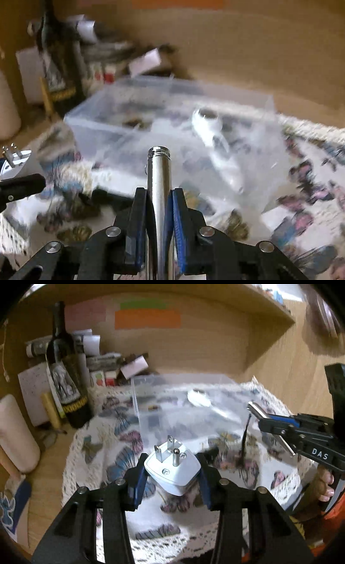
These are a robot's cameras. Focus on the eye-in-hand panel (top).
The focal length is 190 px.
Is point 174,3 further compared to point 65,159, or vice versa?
point 174,3

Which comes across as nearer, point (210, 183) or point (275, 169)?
point (275, 169)

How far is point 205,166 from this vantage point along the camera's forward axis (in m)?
0.19

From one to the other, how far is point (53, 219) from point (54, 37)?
1.042 ft

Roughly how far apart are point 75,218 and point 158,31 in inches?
15.68

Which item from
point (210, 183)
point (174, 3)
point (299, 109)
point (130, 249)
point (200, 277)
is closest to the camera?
point (130, 249)

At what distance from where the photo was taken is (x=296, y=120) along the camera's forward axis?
326 millimetres

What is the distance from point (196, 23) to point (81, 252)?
16.48 inches

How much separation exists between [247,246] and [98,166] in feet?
0.74

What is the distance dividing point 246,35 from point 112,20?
31.4 centimetres

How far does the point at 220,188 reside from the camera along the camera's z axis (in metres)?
0.20

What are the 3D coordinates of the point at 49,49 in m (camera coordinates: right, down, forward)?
(-0.226, -0.176, 0.284)

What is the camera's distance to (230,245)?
0.226 feet

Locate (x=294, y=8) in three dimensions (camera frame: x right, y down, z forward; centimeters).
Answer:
(24.2, -25.5, 25.4)

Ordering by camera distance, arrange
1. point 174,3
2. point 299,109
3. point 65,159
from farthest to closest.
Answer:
point 299,109, point 174,3, point 65,159

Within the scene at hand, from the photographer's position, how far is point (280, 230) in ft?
0.56

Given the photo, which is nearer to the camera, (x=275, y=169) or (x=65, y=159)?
(x=275, y=169)

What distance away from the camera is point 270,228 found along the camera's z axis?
174mm

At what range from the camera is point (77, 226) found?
178 mm

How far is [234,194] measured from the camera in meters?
0.20

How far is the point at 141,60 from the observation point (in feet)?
1.21

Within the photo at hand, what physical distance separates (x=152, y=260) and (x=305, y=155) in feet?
0.95

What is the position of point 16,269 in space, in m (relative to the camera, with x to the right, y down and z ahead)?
(-0.160, 0.135, 0.119)
